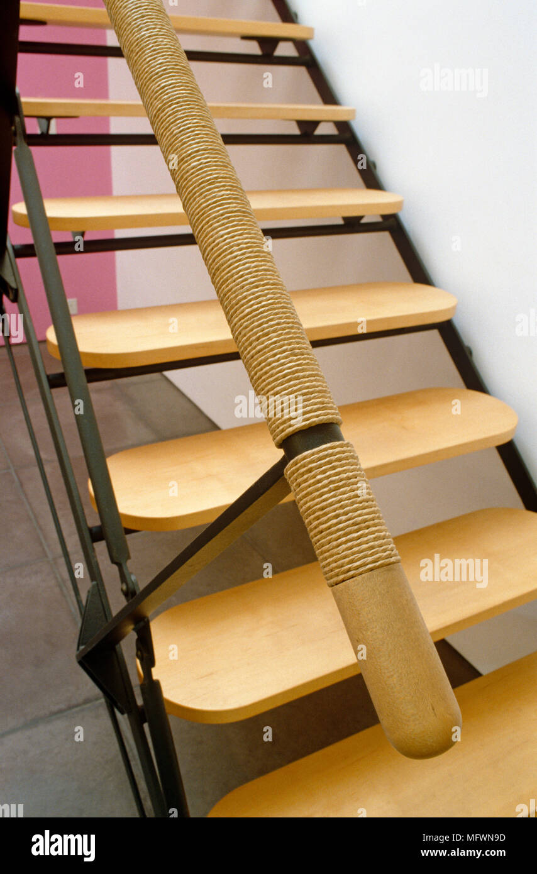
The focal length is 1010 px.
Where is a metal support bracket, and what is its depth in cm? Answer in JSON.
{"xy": [103, 656], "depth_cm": 143.3}
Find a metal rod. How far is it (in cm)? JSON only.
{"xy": [73, 363], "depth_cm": 148.8}
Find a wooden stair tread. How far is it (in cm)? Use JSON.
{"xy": [254, 454], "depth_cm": 205.0}
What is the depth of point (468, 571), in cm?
208.9
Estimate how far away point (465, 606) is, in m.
1.949
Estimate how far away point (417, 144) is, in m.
2.589
